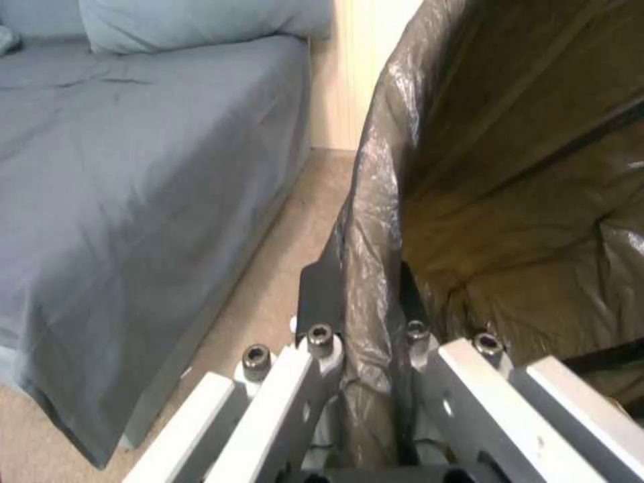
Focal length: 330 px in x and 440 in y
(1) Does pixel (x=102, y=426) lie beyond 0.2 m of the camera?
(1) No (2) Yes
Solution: (2)
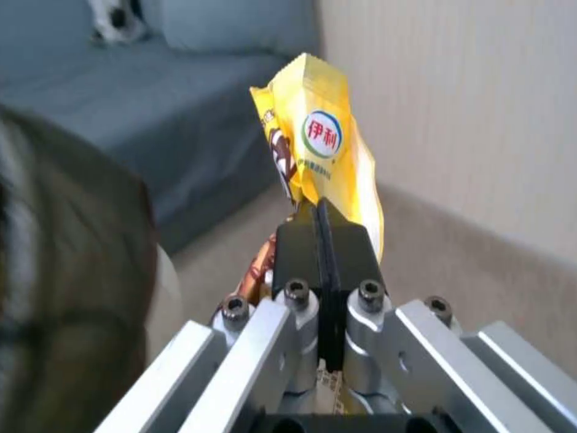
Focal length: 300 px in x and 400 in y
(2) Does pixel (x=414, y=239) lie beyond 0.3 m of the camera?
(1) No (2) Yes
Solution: (2)
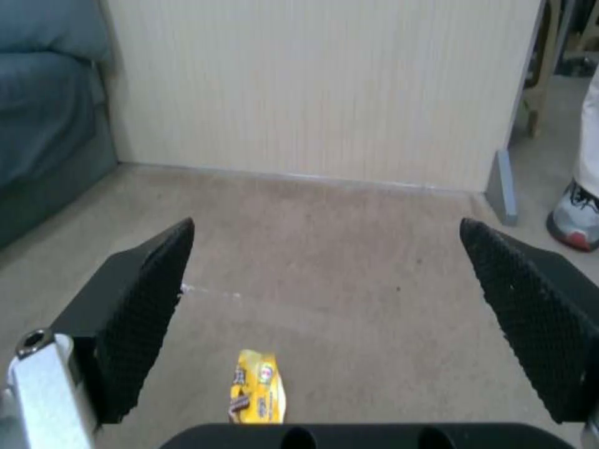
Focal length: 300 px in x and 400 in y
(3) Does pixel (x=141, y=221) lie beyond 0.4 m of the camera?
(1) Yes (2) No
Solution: (1)
